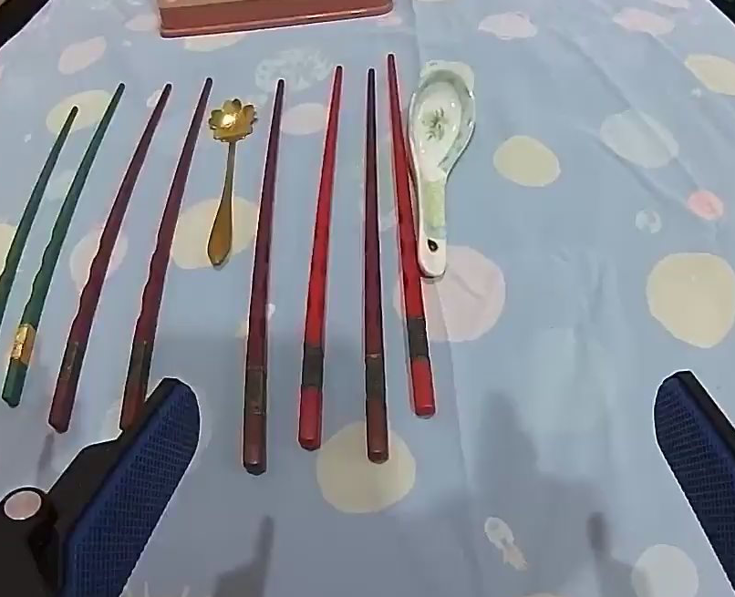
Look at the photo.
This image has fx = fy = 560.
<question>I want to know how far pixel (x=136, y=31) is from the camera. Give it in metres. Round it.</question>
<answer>0.40 metres.</answer>
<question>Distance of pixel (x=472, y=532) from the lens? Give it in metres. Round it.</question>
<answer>0.17 metres.</answer>
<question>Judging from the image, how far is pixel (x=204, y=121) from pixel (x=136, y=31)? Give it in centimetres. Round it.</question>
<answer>17 centimetres.</answer>
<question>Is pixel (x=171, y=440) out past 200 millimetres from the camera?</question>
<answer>No.</answer>
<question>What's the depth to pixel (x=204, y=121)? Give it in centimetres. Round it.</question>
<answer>32 centimetres.</answer>
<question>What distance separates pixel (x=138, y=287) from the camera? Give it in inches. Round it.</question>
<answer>10 inches.</answer>
